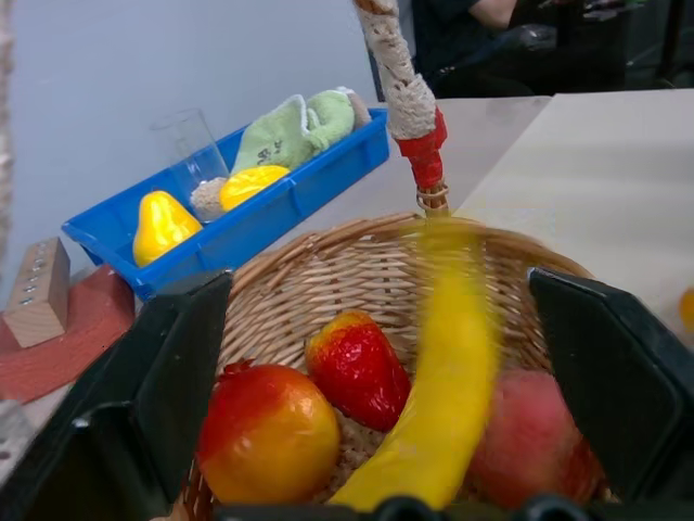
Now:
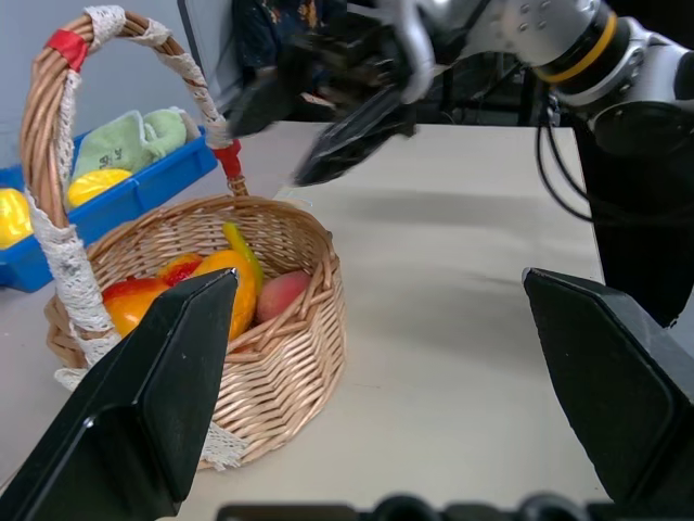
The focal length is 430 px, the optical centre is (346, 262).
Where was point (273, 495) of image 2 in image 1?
out of view
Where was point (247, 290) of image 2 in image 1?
[447, 397]
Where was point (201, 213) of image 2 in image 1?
[370, 241]
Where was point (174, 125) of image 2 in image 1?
[340, 109]
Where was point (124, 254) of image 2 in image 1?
[258, 301]
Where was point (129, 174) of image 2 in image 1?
[286, 171]
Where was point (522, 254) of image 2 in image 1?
out of view
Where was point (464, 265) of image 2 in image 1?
out of view
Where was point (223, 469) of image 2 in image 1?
out of view
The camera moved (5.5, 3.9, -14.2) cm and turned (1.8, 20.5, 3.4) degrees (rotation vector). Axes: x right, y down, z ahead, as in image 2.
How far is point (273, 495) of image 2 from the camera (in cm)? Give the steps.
Match in image 1: out of view, so can't triangulate
Depth by eye ≈ 26.4 cm
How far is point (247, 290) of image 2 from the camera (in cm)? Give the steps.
Match in image 1: (447, 397)
Lens distortion: small
Without the rotation = (447, 397) rotated by (-1.8, -20.5, -3.4) degrees = (300, 407)
Disparity in y = 407 - 290 = 117 px
Pixels from centre = 407 - 262 = 145 px
Depth = (focal length × move down - pixels from centre × move ahead) / disparity = (430 × 3.9 - 145 × (-14.2)) / 117 = (1677 - (-2059)) / 117 = 3736 / 117 = 31.9 cm
